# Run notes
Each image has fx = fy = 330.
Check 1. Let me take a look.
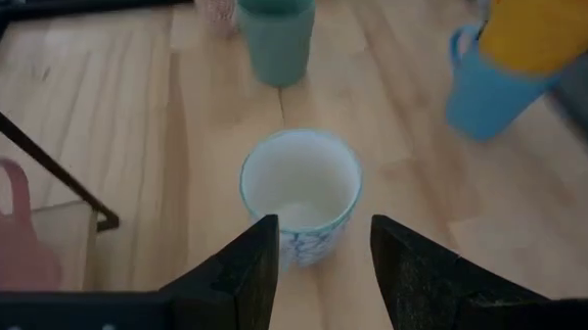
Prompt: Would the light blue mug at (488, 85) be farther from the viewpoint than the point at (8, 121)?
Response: Yes

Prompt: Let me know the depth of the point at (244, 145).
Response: The point at (244, 145) sits about 38.0 centimeters away.

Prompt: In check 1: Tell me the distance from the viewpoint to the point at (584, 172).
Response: 35.1 centimeters from the camera.

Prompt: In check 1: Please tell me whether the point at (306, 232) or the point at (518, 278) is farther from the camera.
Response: That's the point at (518, 278).

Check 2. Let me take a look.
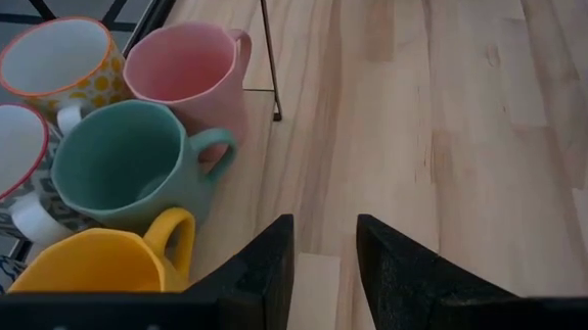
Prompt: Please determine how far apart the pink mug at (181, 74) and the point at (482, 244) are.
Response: It comes to 32.4 centimeters.

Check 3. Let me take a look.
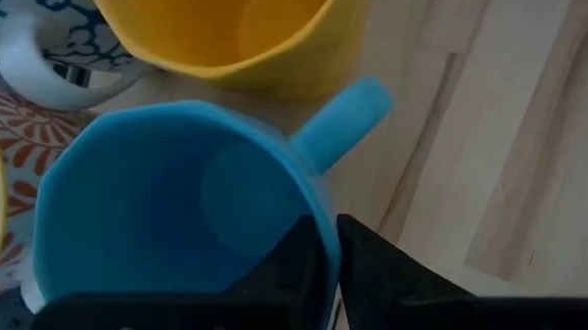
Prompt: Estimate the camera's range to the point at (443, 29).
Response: Depth: 20.9 centimeters.

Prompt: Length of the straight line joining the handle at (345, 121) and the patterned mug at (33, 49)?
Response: It comes to 11.1 centimeters.

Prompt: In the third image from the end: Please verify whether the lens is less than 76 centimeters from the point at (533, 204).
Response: Yes

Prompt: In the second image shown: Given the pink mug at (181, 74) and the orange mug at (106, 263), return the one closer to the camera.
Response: The orange mug, it seems.

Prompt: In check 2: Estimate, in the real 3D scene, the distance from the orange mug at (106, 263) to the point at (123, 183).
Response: Approximately 7.6 centimeters.

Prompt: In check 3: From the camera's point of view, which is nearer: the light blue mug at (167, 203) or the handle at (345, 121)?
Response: Pretty sure it's the handle.

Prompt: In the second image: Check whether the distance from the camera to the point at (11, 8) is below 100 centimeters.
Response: No

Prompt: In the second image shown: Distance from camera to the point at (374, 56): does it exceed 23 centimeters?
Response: Yes

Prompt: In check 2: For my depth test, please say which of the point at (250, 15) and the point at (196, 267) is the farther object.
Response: The point at (250, 15) is farther.

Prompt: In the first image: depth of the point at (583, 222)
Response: It's roughly 31.8 centimeters from the lens.

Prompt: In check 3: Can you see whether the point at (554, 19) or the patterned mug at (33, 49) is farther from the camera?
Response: The point at (554, 19) is the more distant one.

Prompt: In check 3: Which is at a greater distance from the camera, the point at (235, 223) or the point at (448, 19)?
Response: The point at (448, 19).

